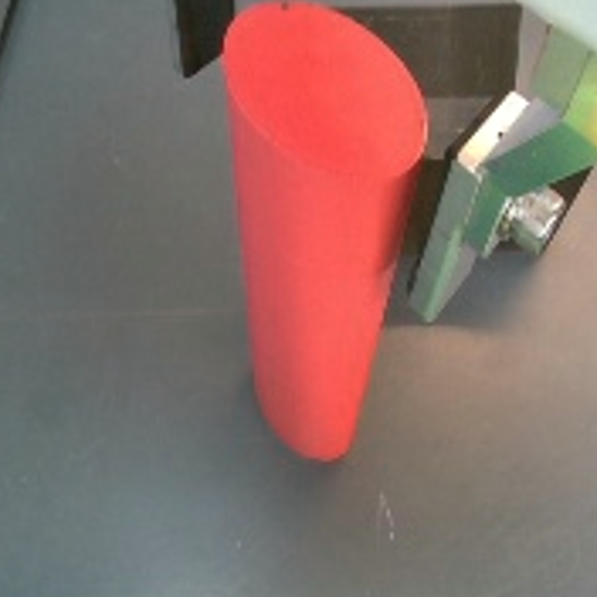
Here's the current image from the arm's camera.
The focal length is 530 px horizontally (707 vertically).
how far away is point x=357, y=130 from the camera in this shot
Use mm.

The distance between the lens and point x=357, y=130 is 116 mm.

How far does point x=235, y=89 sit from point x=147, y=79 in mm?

distance from point x=147, y=79 to point x=235, y=89 is roughly 233 mm

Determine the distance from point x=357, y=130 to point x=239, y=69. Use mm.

Point x=357, y=130 and point x=239, y=69 are 30 mm apart.

